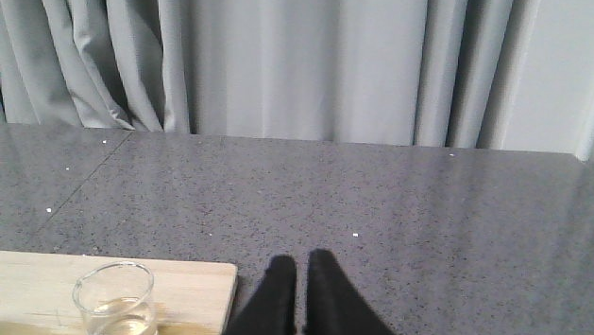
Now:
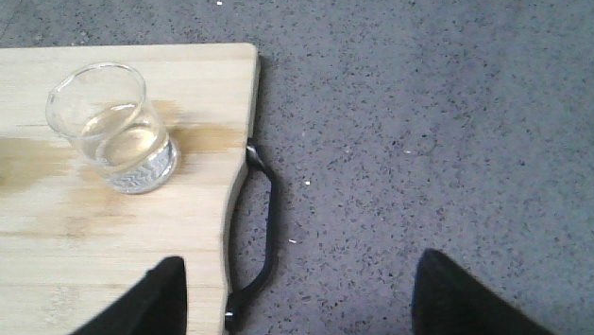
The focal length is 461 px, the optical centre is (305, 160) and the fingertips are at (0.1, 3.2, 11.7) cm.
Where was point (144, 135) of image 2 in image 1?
[135, 325]
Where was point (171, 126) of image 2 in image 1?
[157, 323]
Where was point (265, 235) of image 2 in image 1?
out of view
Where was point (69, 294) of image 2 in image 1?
out of view
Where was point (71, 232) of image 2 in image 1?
out of view
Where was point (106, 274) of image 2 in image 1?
out of view
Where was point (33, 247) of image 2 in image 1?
out of view
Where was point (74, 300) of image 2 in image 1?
out of view
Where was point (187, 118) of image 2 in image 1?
[172, 318]
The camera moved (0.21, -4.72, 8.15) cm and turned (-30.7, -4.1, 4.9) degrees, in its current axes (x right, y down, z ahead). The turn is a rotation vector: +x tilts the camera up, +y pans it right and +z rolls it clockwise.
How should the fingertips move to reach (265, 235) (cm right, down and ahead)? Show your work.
In image 1: out of view, so can't triangulate
Estimated depth ≈ 26.8 cm
Right of the camera = (x − centre x) × depth / focal length = (265 − 305) × 26.8 / 461 = -2.3 cm
Down from the camera = (y − centre y) × depth / focal length = (235 − 160) × 26.8 / 461 = 4.4 cm
From the fingertips = (right, down, depth) − fingertips = (-2.3, 4.4, 26.8) − (0.1, 3.2, 11.7) = (-2.4, 1.2, 15.1) cm
Between the fingers? no
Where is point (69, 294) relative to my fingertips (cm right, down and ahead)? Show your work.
In image 1: out of view, so can't triangulate
Estimated depth ≈ 24.1 cm
Right of the camera ≈ -12.2 cm
Down from the camera ≈ 6.9 cm
From the fingertips = (right, down, depth) − fingertips = (-12.2, 6.9, 24.1) − (0.1, 3.2, 11.7) = (-12.3, 3.7, 12.4) cm
Between the fingers? no
